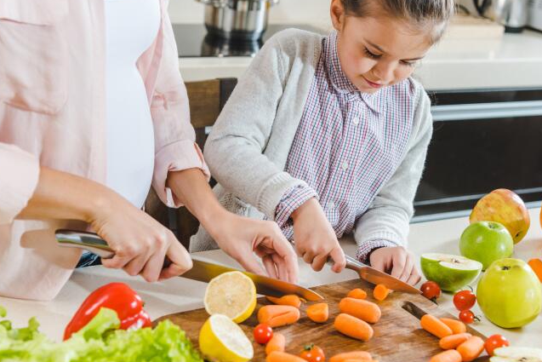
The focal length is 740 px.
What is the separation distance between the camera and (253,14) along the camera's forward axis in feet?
8.51

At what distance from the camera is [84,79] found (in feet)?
3.69

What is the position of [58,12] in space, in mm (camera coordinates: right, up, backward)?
(-307, 243, -1069)

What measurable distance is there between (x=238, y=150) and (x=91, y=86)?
447 mm

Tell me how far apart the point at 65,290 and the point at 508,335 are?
0.75m

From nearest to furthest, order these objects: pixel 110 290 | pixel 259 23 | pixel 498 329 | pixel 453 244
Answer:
pixel 110 290 → pixel 498 329 → pixel 453 244 → pixel 259 23

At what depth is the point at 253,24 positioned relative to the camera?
2.62 meters

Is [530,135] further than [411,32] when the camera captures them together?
Yes

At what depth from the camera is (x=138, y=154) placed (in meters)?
1.32

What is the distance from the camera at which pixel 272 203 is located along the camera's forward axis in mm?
1413

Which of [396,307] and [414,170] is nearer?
[396,307]

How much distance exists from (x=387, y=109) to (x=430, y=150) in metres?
1.20

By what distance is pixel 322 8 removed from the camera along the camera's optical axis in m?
3.19

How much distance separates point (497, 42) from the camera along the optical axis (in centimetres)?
301

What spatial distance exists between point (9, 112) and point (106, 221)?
0.21 m

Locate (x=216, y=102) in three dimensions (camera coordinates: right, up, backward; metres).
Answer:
(-0.13, 0.19, -1.76)

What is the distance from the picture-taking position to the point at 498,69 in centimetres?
273

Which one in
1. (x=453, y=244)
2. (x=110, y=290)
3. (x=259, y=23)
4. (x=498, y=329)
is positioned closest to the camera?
(x=110, y=290)

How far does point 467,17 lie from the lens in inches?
127

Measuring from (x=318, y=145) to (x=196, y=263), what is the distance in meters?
0.52

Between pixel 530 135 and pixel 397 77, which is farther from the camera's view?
pixel 530 135

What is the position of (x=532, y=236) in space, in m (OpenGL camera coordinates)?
(0.58, -0.12, -1.65)

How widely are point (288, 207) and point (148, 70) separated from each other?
368mm
